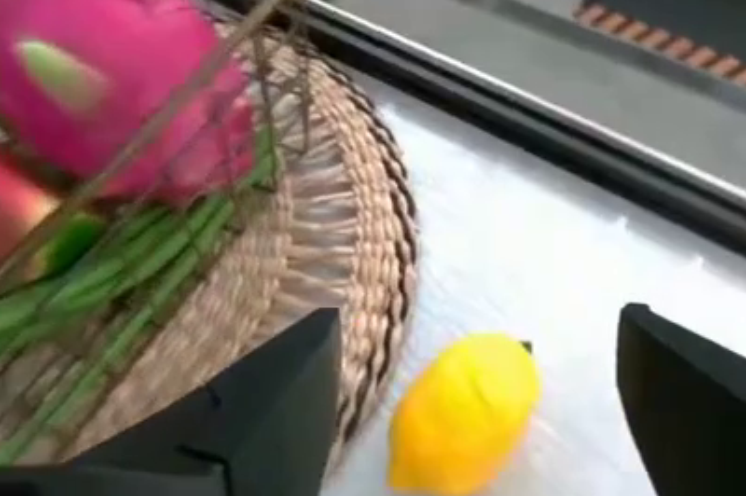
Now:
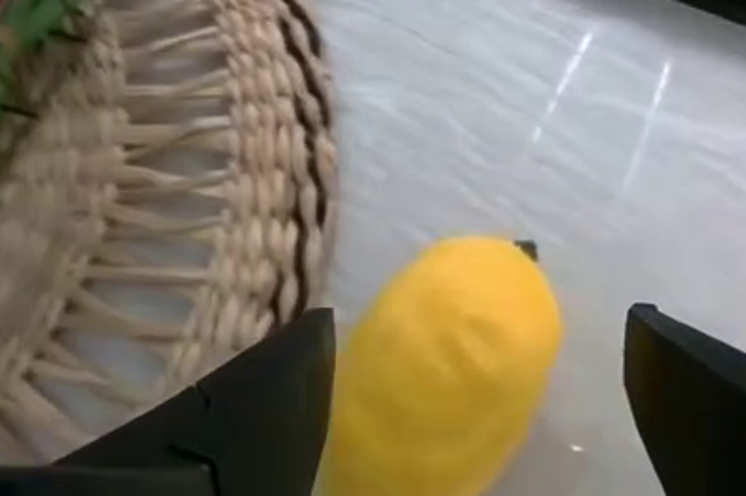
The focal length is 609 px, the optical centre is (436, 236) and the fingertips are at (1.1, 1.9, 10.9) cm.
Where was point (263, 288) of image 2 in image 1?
[363, 353]
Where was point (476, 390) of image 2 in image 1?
[488, 414]
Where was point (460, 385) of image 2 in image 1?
[479, 410]
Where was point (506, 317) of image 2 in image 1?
[510, 379]
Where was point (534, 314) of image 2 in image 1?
[527, 379]
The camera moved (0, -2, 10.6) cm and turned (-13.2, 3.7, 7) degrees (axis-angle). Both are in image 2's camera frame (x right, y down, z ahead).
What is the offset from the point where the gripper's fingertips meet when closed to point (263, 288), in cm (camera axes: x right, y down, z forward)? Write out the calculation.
Same point in image 1: (363, 353)
Lens distortion: small
Without the rotation = (363, 353) rotated by (13.2, -3.7, -7) degrees = (331, 222)
Parallax in x = 331 − 263 = 68 px
Pixels from centre = 331 − 436 = -105 px
Depth = (focal length × move right − pixels from centre × move ahead) / parallax = (609 × 0 − (-105) × 10.6) / 68 = (0 − (-1113)) / 68 = 1113 / 68 = 16.4 cm
Right of the camera = (x − centre x) × depth / focal length = (263 − 436) × 16.4 / 609 = -4.7 cm
Down from the camera = (y − centre y) × depth / focal length = (288 − 236) × 16.4 / 609 = 1.4 cm
Offset = (right, down, depth) − fingertips = (-4.7, 1.4, 16.4) − (1.1, 1.9, 10.9) = (-5.8, -0.5, 5.5) cm
Would closing now pinch that exact spot? no
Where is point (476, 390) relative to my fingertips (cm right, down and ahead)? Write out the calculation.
Same point in image 1: (488, 414)
Lens distortion: small
Without the rotation = (488, 414) rotated by (13.2, -3.7, -7) degrees = (459, 264)
Parallax in y = 264 − 390 = -126 px
Pixels from centre = 264 − 236 = 28 px
Depth = (focal length × move down − pixels from centre × move ahead) / parallax = (609 × (-2) − 28 × 10.6) / (-126) = (-1218 − 296.8) / (-126) = -1514.8 / (-126) = 12.0 cm
Right of the camera = (x − centre x) × depth / focal length = (476 − 436) × 12.0 / 609 = 0.8 cm
Down from the camera = (y − centre y) × depth / focal length = (390 − 236) × 12.0 / 609 = 3.0 cm
Offset = (right, down, depth) − fingertips = (0.8, 3.0, 12.0) − (1.1, 1.9, 10.9) = (-0.3, 1.1, 1.1) cm
Would closing now pinch that exact spot? maybe
